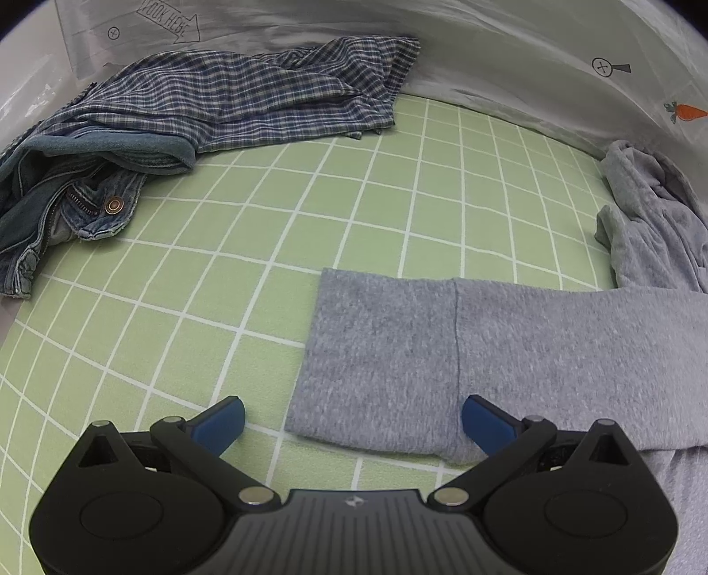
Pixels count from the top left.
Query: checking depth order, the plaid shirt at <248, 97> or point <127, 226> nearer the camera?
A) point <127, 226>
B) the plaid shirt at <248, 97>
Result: A) point <127, 226>
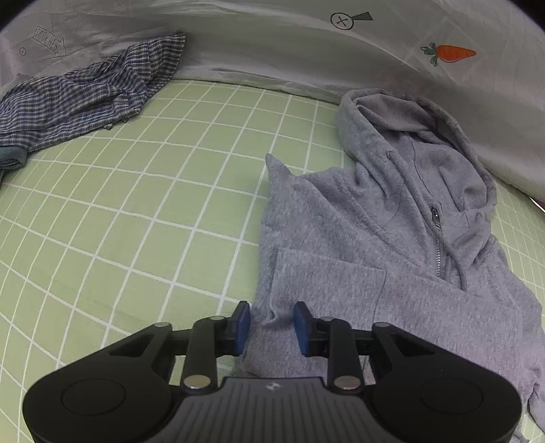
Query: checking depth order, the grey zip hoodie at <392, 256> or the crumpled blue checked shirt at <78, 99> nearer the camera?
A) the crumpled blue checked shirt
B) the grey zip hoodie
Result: B) the grey zip hoodie
